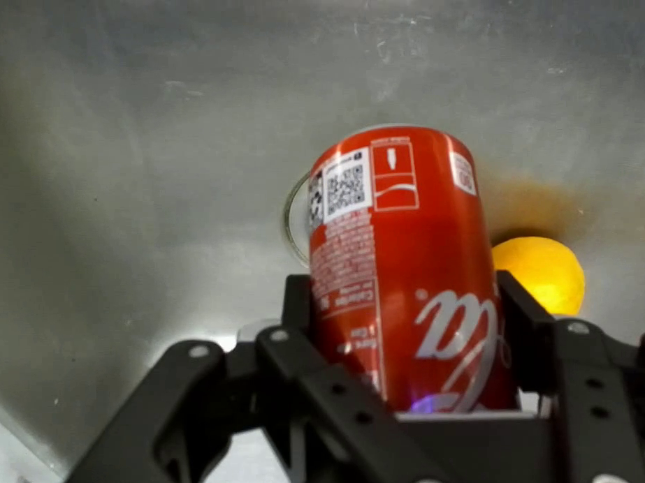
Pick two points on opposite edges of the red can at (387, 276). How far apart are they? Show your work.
Physical size ≈ 5.1 cm
Edges: (311, 289), (491, 259)
Size in pixels = √((491 - 311)² + (289 - 259)²) = 182 px
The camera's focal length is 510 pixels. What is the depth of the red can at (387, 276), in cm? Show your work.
Distance from the camera = focal length × physical size / size in pixels = 510 × 5.1 / 182 = 14.3 cm
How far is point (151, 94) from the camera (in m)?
0.247
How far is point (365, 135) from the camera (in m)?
0.154
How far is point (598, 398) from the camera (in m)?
0.091
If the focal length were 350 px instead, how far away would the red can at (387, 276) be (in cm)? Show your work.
Distance from the camera = focal length × physical size / size in pixels = 350 × 5.1 / 182 = 9.8 cm
